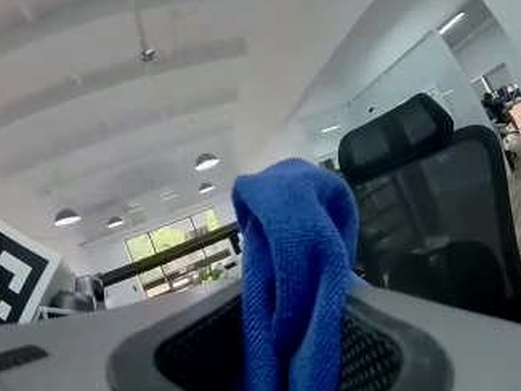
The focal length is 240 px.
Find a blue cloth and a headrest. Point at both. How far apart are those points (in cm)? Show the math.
Blue cloth: pixel (295, 209), depth: about 7.9 cm
Headrest: pixel (415, 128), depth: about 64.3 cm
Offset in the image plane: about 39.7 cm
Depth offset = 64.3 - 7.9 = 56.4 cm
Straight-line distance = sqrt(offset in the image plane^2 + depth offset^2) = sqrt(39.7^2 + 56.4^2) = 69.0 cm
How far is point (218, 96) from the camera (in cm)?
481.8
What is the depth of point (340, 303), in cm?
7.0
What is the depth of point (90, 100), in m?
3.281
